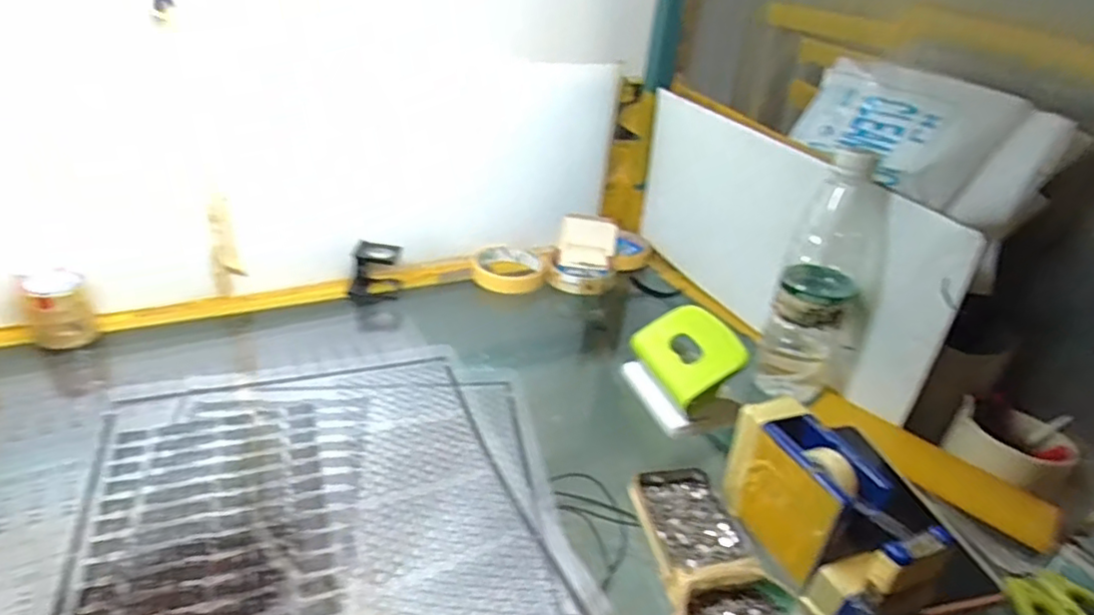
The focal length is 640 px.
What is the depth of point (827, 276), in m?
0.52
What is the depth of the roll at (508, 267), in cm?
76.7
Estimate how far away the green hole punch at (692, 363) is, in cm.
55.2
